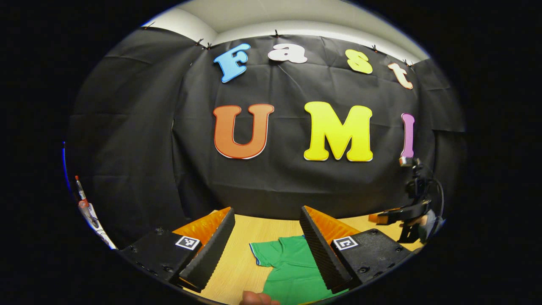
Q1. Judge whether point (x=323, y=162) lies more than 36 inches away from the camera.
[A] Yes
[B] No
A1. [B]

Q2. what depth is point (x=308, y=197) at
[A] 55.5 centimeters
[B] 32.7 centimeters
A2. [A]

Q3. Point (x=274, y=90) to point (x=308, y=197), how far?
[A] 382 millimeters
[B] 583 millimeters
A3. [B]

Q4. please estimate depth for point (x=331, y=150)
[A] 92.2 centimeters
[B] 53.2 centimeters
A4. [B]

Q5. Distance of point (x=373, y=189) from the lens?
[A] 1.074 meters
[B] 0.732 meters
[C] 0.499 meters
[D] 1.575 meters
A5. [C]

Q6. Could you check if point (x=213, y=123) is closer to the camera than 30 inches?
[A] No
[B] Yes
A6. [B]

